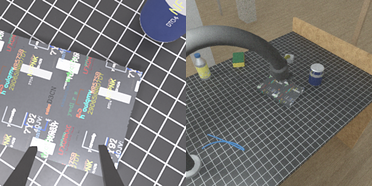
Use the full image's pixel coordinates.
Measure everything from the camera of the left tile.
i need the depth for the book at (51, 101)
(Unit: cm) 19.8 cm
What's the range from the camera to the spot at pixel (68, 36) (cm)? 22.6 cm
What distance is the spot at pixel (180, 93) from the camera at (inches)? 9.0 in
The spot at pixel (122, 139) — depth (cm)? 19.9 cm
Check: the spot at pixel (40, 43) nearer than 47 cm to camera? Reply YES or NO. YES
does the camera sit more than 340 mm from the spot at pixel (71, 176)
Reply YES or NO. NO
